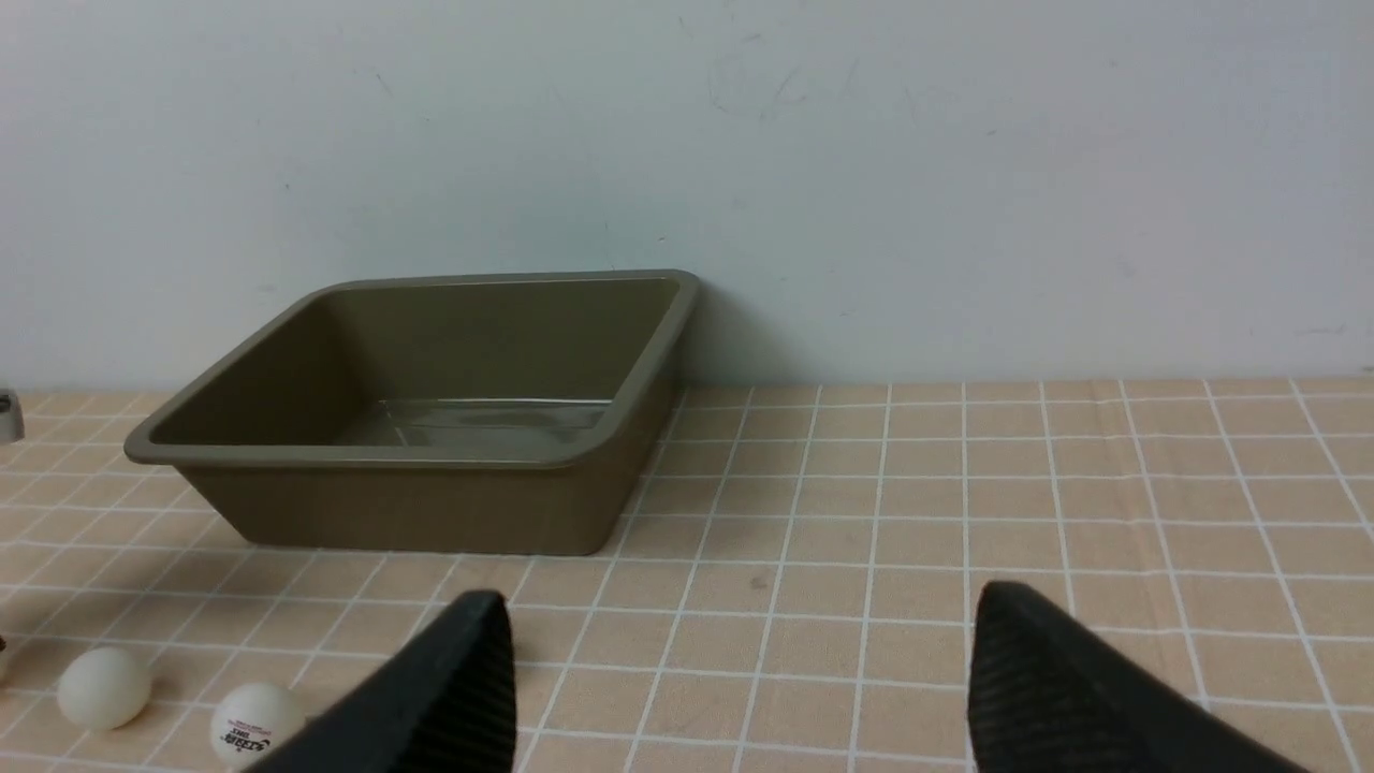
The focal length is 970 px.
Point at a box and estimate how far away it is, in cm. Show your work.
Location: (408, 509)
Endpoints: (139, 425), (672, 411)
Span in pixels = sqrt((672 - 139)**2 + (425 - 411)**2) = 533 px
Real span ~ 32.5 cm
Depth = focal length * real span / span in pixels = 970 * 32.5 / 533 = 59.1 cm
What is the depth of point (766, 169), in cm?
61.4
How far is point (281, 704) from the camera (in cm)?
45.7
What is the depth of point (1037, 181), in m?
0.581
